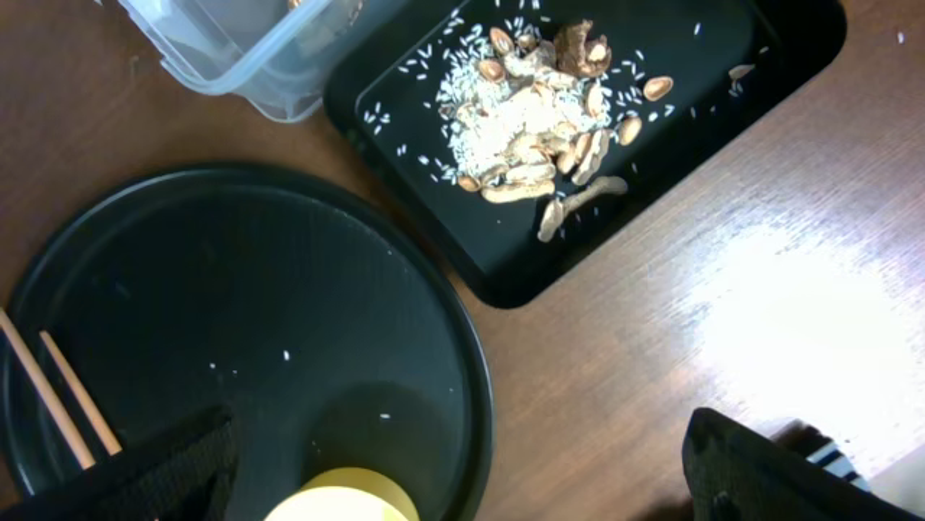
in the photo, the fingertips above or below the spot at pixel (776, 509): above
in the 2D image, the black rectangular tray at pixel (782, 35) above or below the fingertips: above
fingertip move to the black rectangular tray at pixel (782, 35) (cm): 20.7 to the right, 7.8 up, 26.2 forward
